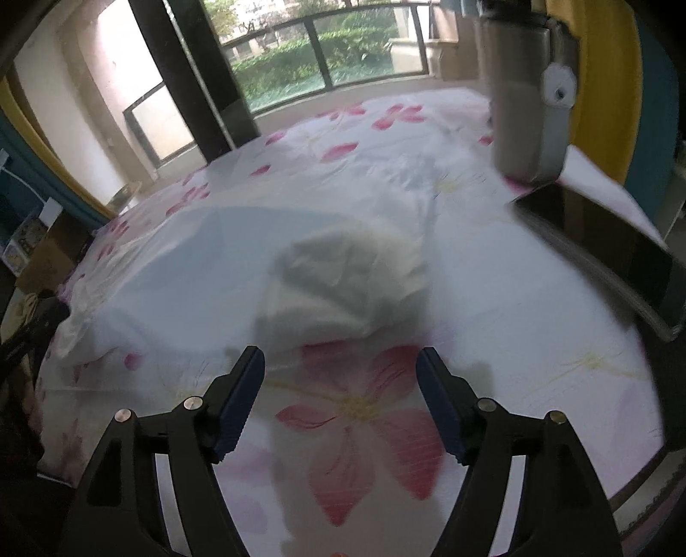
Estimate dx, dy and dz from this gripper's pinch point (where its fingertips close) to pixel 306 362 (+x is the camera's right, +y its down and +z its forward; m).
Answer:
(-0.021, 0.009, 0.018)

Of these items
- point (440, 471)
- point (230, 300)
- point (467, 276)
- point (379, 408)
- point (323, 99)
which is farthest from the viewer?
point (323, 99)

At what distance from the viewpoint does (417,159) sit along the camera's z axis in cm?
24.3

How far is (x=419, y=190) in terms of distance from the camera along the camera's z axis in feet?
0.694

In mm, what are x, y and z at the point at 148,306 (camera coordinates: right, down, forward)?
(-162, 20, 180)

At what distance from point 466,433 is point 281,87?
80.36 inches

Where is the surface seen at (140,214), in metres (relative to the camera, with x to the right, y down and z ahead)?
(-0.414, -0.143, 0.418)

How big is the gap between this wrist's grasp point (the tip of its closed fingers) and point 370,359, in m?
0.018

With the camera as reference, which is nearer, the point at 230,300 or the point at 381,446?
the point at 381,446

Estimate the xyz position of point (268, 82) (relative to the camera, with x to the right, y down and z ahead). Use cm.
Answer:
(-50.7, -140.9, 140.4)

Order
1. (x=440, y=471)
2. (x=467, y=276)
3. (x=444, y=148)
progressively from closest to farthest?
1. (x=440, y=471)
2. (x=467, y=276)
3. (x=444, y=148)

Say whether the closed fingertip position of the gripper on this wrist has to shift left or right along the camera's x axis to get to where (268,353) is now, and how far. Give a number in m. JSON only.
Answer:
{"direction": "left", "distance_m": 0.046}

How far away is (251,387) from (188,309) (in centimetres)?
12.0

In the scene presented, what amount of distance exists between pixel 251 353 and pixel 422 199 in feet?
0.575

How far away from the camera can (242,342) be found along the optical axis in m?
0.165

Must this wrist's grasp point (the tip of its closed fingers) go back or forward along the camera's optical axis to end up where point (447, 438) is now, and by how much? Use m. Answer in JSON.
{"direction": "back", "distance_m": 0.057}

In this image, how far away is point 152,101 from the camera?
122.6 centimetres

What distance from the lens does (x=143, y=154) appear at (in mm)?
1457

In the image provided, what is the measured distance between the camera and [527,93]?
0.115 meters

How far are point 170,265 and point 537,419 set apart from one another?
9.92 inches

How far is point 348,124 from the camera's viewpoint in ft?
1.161

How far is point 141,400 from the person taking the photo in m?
0.156

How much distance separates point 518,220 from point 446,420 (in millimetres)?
164

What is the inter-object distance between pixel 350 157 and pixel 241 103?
354 millimetres

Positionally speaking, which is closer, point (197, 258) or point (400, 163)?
point (197, 258)

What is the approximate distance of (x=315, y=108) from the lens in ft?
4.944

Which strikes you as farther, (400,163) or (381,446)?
(400,163)
